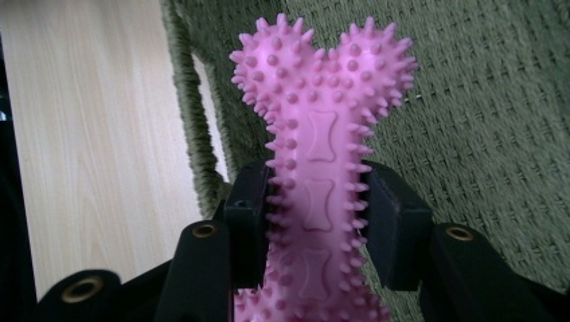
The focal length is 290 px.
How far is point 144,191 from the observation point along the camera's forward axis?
267mm

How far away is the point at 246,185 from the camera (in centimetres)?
7.9

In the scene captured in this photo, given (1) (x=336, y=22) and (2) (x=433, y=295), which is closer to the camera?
(2) (x=433, y=295)

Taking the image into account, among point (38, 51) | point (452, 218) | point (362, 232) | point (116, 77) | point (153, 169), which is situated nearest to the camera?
point (362, 232)

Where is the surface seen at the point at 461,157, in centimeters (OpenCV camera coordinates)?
(13.2, -0.2, 21.6)

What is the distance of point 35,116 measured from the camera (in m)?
0.30

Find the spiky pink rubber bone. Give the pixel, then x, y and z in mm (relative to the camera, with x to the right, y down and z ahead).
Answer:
[323, 175], at (10, 4, 76)

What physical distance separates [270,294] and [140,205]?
22.9 cm

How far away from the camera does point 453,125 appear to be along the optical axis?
0.22m

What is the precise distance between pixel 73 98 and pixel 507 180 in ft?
1.29

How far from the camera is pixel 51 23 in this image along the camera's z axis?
314 mm

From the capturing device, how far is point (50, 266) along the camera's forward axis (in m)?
0.28

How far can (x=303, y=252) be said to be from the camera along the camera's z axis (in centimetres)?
7.5

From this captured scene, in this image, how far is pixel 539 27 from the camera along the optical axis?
0.22m

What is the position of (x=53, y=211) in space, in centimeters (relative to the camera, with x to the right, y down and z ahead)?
(-22.5, 4.9, 28.2)

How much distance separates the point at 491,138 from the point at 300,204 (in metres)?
0.20

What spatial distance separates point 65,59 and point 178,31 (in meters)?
0.24

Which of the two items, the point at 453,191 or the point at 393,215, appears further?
the point at 453,191
